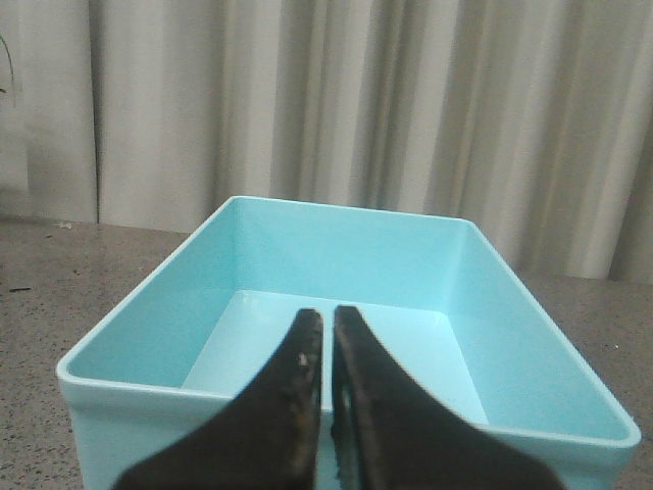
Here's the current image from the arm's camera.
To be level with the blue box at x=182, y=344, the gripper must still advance 210 mm.
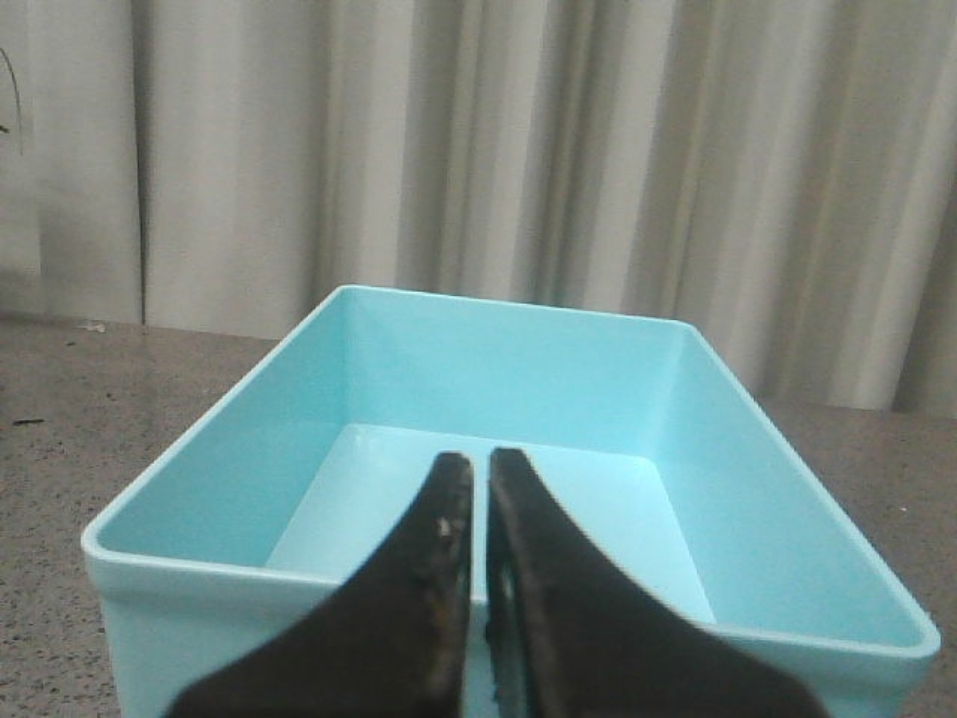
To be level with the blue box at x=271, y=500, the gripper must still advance 218 mm.
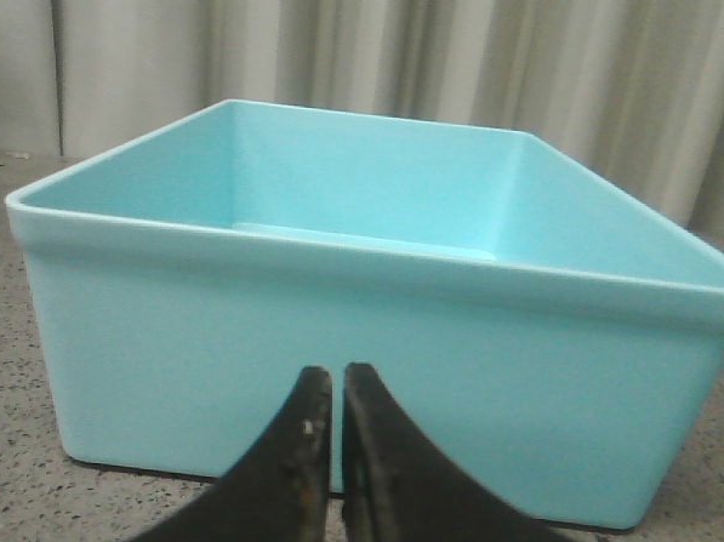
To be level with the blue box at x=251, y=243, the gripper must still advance 75 mm.
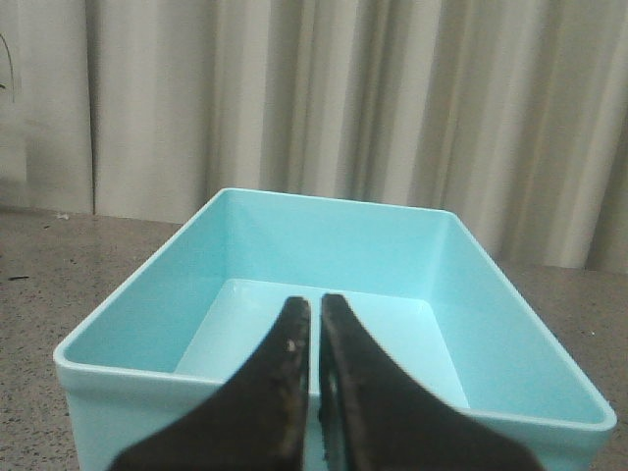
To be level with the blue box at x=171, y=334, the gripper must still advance 203 mm.
